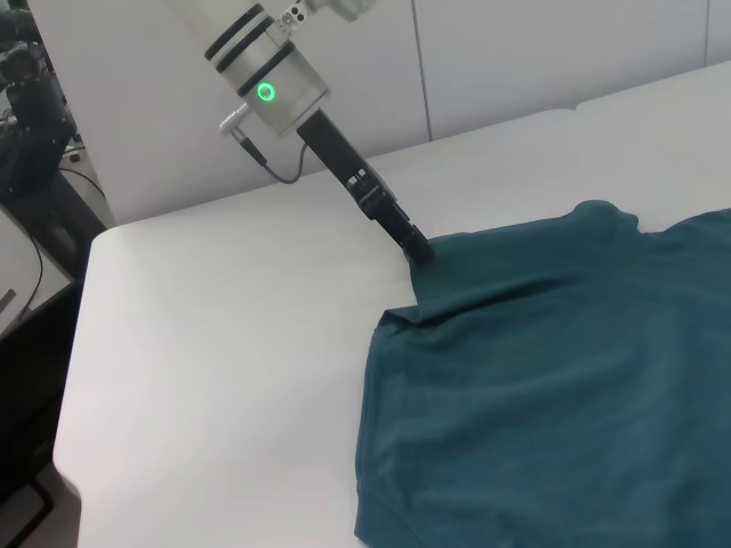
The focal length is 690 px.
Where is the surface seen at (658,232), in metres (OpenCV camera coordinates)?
(0.232, -0.036, 0.564)

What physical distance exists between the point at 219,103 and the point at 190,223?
140 millimetres

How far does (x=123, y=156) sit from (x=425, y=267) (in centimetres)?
40.7

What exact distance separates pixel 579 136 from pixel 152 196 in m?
0.497

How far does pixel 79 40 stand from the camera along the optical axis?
2.354ft

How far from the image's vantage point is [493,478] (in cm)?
37.8

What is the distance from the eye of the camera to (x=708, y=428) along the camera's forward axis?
1.250ft

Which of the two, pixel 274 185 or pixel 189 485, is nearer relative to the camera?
pixel 189 485

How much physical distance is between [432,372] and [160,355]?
0.228 meters

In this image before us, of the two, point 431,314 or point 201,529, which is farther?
point 431,314

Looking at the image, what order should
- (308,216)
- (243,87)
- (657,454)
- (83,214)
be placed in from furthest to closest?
(83,214), (308,216), (243,87), (657,454)

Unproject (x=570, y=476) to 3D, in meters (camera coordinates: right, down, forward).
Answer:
(0.106, 0.107, 0.371)

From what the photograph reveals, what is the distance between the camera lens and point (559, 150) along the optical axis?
755 mm

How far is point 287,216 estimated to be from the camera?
0.743m

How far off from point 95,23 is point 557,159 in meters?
0.498

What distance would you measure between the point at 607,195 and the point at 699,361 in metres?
0.249

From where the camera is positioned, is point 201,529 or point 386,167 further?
point 386,167

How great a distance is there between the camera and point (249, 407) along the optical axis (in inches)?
18.78

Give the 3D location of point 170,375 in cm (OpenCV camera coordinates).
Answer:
(-15.3, 7.5, 52.8)

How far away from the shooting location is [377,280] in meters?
0.593

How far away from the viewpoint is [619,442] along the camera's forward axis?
1.260 ft

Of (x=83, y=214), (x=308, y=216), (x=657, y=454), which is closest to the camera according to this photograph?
(x=657, y=454)

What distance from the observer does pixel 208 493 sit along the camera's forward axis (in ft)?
1.362
